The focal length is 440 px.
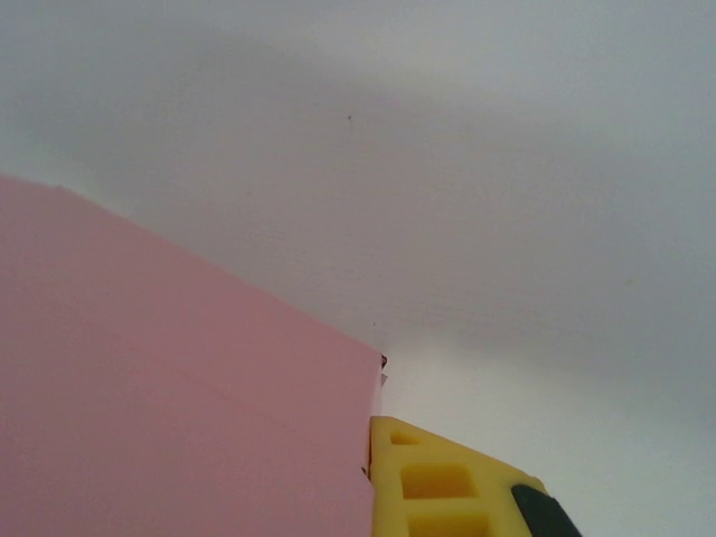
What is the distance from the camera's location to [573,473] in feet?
0.592

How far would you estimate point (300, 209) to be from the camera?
21.7cm

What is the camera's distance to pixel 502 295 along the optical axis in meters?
0.202

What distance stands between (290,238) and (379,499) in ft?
0.537

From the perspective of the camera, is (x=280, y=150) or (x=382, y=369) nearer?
(x=382, y=369)

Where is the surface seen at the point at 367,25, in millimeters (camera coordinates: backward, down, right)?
(-245, -137, 4)

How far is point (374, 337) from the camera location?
0.653 feet

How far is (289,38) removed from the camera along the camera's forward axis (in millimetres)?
245

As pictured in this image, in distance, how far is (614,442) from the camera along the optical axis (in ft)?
0.601

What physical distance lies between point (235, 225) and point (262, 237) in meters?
0.015

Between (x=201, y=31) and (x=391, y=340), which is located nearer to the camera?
(x=391, y=340)

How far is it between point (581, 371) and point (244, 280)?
15.9cm

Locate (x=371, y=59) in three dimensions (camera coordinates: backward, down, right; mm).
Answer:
(-239, -114, 7)

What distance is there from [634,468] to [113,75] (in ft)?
1.063

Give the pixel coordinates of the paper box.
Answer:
(168, 379)

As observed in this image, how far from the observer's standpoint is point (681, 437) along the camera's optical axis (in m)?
0.182

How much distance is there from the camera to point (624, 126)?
0.221m
